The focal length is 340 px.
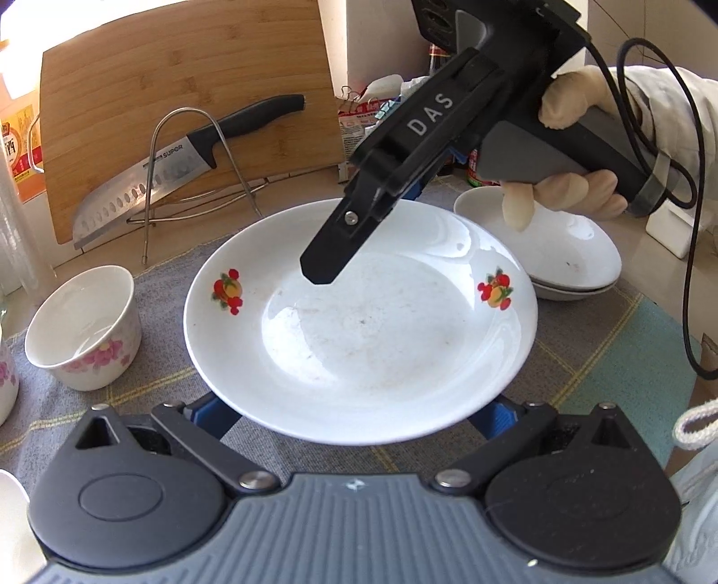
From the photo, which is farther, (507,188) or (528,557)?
(507,188)

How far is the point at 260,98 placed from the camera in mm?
315

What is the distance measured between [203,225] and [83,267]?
0.177m

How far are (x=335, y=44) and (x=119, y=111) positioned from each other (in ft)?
1.121

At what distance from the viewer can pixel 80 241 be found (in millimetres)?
271

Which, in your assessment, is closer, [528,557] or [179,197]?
[528,557]

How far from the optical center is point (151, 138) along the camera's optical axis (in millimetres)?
278

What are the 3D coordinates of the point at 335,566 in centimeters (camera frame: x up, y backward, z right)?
(-4.1, -4.0, -0.3)

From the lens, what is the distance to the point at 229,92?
0.979ft

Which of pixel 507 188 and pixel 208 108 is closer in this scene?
pixel 507 188

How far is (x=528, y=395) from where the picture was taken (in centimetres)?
19.9

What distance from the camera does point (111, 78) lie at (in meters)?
0.231

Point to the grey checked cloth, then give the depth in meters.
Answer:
(606, 369), 0.209 meters

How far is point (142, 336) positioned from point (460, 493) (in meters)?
0.269

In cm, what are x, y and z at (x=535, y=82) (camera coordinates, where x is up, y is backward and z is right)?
(11.0, -12.4, 9.0)

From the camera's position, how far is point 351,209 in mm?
127

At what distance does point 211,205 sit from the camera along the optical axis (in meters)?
0.411

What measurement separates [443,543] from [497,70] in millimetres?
151
